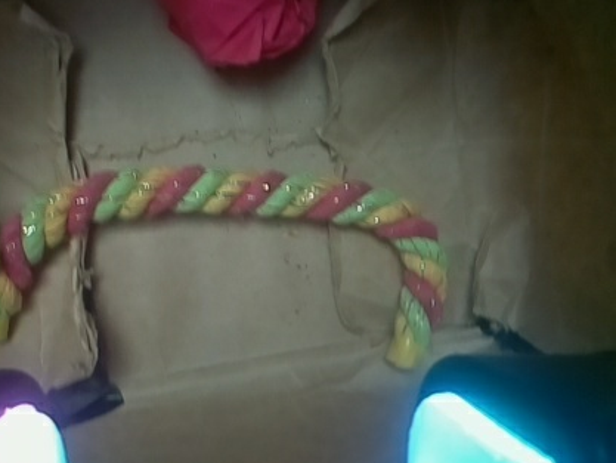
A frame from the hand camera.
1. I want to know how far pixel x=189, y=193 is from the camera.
16.9cm.
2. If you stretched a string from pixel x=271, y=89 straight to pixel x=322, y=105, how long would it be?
2.1cm.
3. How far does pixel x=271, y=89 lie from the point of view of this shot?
18.9cm.
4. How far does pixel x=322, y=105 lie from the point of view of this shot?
19.3cm.
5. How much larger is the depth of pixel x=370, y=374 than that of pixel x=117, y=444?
3.4cm.
